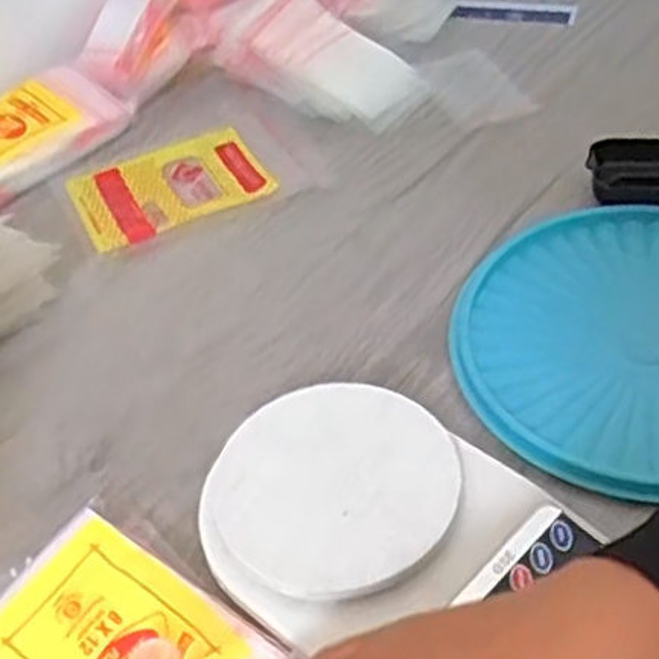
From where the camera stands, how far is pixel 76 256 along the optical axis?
609 millimetres

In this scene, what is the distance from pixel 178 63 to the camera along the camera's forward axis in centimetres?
71.0

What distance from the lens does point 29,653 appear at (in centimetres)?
40.9

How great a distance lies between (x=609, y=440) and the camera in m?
0.458

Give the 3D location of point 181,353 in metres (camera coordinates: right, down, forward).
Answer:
(-0.085, 0.014, 0.553)

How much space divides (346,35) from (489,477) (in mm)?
369

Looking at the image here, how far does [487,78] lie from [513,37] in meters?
0.070

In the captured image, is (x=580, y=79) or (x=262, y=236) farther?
(x=580, y=79)

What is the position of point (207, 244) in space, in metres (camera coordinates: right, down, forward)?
(-0.075, -0.052, 0.603)

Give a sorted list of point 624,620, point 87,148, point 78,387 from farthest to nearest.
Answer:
point 87,148 > point 78,387 > point 624,620

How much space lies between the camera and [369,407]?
462mm

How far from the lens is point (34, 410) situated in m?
0.536

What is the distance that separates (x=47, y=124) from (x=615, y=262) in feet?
1.288

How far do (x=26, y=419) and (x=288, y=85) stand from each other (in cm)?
30.0

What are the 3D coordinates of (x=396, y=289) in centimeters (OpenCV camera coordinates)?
(4.0, -2.3, 57.0)

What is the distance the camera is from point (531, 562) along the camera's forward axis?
0.414m

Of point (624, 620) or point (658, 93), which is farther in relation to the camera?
point (658, 93)

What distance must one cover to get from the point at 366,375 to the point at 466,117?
9.29 inches

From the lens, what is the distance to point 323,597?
0.403m

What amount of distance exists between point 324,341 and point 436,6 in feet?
1.068

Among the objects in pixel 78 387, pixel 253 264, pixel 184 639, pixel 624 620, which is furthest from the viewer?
pixel 253 264

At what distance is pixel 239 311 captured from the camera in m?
0.572

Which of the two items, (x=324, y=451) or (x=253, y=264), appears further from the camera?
(x=253, y=264)
